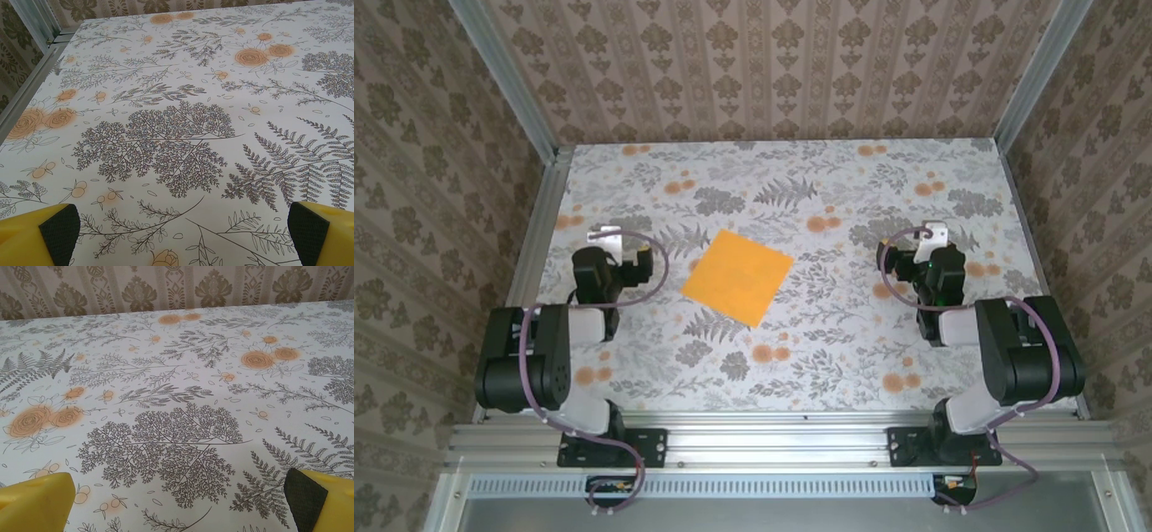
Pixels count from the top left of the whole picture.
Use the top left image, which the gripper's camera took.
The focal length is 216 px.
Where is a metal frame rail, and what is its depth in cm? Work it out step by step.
Location: (30, 25)
Edge pixels: (26, 26), (51, 10)
Apparent span = sqrt((51 - 26)^2 + (26 - 10)^2) = 30 px
Physical span ≈ 5.1 cm
Distance from the camera = focal length * physical span / apparent span = 216 * 5.1 / 30 = 36.7 cm
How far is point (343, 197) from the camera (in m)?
0.158
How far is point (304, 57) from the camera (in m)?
0.266
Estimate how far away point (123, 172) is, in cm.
18.8
